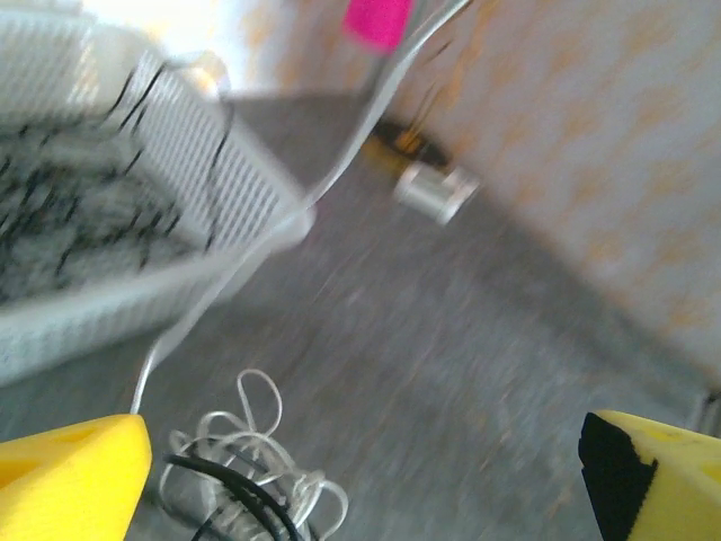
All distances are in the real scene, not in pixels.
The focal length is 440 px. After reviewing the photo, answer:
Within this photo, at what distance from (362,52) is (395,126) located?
16.1 centimetres

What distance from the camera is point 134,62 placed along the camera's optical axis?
0.453 meters

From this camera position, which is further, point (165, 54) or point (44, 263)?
point (165, 54)

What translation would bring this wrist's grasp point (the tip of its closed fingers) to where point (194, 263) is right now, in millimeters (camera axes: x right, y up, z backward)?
(-99, 40, -176)

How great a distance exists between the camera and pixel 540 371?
47.1 cm

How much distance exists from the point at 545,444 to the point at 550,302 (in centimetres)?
21.5

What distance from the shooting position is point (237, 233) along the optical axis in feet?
1.276

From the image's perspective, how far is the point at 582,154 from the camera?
640 millimetres

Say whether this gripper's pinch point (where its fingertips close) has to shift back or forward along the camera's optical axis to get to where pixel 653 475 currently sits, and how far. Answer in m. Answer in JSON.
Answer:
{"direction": "back", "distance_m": 0.024}

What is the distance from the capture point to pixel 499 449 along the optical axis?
38.5 centimetres

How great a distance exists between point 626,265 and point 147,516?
66.4 cm

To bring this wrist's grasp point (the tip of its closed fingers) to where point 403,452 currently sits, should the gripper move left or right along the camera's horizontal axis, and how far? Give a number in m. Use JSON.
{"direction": "right", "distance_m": 0.038}

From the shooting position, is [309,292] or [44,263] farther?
[309,292]

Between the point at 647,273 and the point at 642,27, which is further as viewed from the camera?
the point at 647,273

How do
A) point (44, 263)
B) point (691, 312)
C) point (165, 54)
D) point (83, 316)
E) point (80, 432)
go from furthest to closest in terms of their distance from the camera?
1. point (691, 312)
2. point (165, 54)
3. point (44, 263)
4. point (83, 316)
5. point (80, 432)

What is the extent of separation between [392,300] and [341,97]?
46.3cm

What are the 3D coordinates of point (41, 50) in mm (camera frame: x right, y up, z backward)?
(-302, 213, -423)

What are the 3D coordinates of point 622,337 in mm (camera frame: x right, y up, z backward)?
(347, -86, -571)

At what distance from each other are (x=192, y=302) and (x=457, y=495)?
0.255m

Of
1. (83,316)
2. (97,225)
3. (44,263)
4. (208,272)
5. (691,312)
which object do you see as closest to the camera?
(83,316)

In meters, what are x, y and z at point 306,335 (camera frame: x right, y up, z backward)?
(-0.043, -0.057, -0.397)

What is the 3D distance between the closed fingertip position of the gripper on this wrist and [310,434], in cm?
25.9

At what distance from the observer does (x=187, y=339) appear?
0.353 metres

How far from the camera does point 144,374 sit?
1.048ft

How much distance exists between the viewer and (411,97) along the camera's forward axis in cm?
81.0

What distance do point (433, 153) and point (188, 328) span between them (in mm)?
492

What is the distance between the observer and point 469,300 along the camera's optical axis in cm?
51.3
